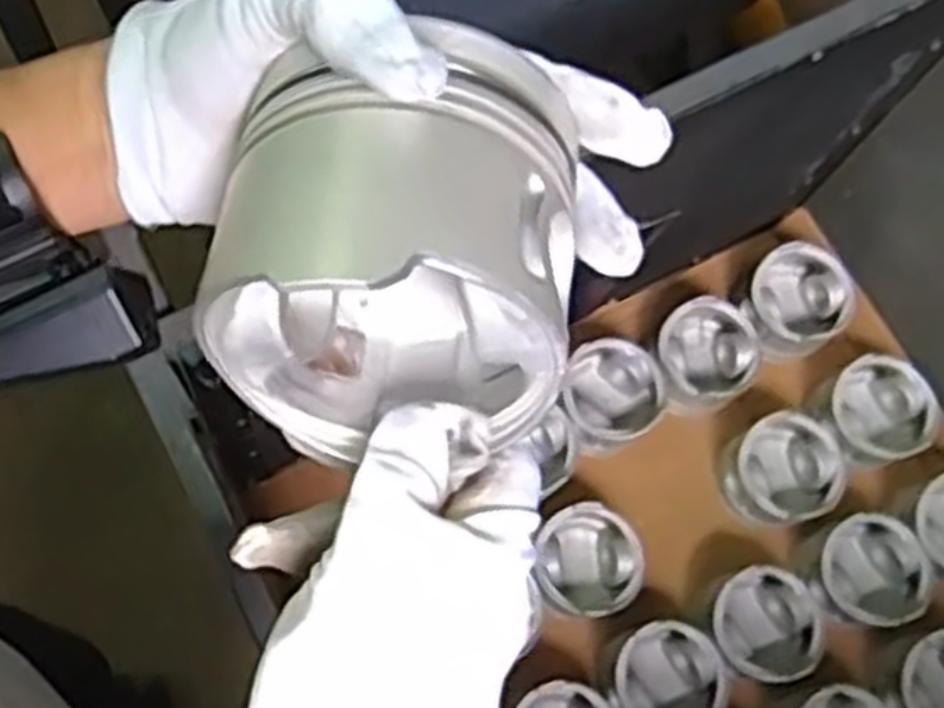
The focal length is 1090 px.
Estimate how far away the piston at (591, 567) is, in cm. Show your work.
Endpoints: (590, 501), (590, 618)
Physical span ≈ 11.4 cm
Span in pixels = 618 − 501 = 117 px
Depth = focal length × physical span / span in pixels = 1090 × 11.4 / 117 = 106.2 cm
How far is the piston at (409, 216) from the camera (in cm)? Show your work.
Endpoints: (488, 32), (491, 449)
Physical span ≈ 12.4 cm
Span in pixels = √((491 − 488)² + (449 − 32)²) = 417 px
Depth = focal length × physical span / span in pixels = 1090 × 12.4 / 417 = 32.4 cm
